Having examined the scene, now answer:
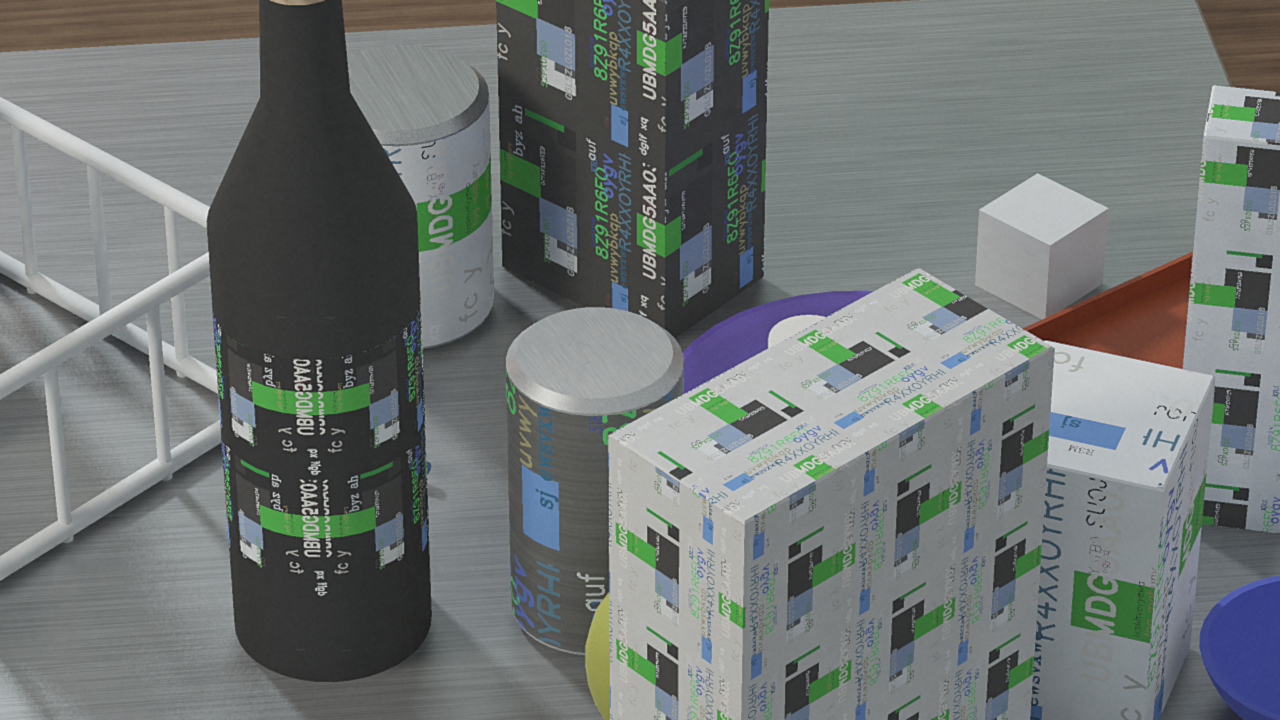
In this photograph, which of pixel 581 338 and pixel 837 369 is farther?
pixel 581 338

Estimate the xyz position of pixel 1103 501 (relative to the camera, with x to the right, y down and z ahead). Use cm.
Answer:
(16.4, 5.0, 155.6)

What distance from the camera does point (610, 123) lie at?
5.883ft

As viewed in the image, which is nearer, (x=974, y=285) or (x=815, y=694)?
(x=815, y=694)

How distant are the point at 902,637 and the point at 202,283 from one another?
484 mm

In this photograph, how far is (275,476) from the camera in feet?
5.27

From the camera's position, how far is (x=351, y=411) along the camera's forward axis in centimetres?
158.8

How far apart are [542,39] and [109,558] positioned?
279 millimetres

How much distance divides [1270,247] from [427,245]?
1.165ft

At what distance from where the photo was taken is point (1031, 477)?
151.0 centimetres

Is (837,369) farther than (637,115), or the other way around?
(637,115)

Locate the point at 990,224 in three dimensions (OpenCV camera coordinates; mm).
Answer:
(148, -57, 1849)

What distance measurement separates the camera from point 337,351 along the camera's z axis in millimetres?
1570

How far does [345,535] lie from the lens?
161.9 cm

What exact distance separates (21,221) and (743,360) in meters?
0.31

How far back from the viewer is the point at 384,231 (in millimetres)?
1559

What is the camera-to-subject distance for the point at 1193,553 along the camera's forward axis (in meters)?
1.64
